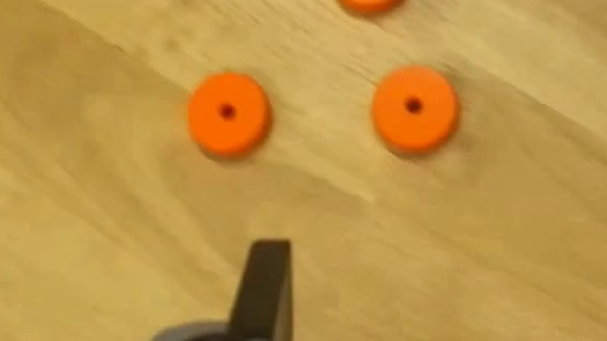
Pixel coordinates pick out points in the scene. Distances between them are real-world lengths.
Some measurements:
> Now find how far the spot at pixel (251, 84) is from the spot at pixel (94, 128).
The distance is about 79 millimeters.
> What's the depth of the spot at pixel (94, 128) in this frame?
The camera is 398 millimeters from the spot at pixel (94, 128).
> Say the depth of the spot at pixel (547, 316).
That's 349 millimeters.
